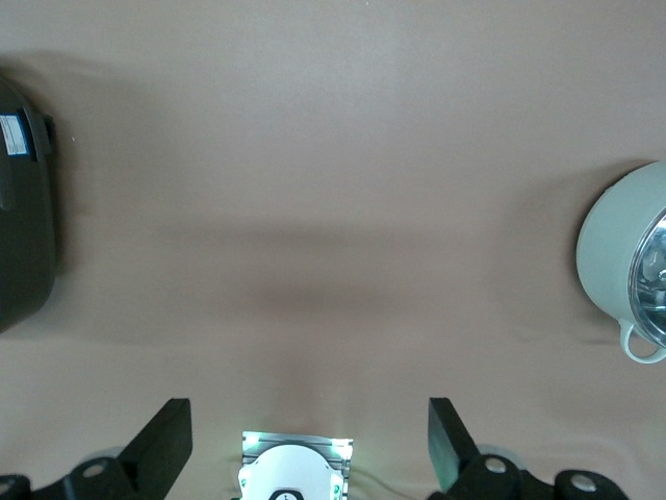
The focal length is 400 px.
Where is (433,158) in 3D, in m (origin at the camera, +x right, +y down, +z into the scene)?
(0.136, -0.134, 0.565)

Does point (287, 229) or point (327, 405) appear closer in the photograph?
point (287, 229)

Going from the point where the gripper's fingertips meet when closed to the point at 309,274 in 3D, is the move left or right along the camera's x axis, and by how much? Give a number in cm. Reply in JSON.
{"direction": "left", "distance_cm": 3.0}

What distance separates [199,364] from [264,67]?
0.465m

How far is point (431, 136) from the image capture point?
21.90 inches

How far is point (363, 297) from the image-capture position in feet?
2.055

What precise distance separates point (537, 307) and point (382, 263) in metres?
0.259

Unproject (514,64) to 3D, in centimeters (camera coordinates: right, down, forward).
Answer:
(23.6, -25.2, 52.9)

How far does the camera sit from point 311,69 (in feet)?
1.739

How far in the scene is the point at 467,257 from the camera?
608 mm

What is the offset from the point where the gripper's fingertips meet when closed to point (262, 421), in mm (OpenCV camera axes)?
(-117, 226, 530)

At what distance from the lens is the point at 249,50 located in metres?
0.523

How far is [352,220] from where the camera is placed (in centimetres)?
59.0

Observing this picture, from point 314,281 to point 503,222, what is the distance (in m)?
0.294

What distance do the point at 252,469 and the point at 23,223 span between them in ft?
1.711

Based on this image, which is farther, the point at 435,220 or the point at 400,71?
the point at 435,220

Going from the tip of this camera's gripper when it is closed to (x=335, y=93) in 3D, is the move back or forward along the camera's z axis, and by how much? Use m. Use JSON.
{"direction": "forward", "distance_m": 0.375}

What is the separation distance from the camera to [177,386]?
0.673 meters

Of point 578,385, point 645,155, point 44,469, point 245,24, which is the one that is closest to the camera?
point 245,24

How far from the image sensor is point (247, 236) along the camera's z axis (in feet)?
1.958

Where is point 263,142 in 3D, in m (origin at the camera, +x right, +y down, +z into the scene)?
(-0.100, -0.155, 0.557)

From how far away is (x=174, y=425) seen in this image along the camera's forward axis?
0.135 m

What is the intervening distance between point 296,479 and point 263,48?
649 mm

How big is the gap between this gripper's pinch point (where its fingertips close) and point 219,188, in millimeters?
467

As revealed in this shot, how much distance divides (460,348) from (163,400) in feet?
1.654

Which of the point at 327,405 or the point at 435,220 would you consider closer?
the point at 435,220

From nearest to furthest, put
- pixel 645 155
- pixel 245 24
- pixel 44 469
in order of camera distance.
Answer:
pixel 245 24 < pixel 645 155 < pixel 44 469
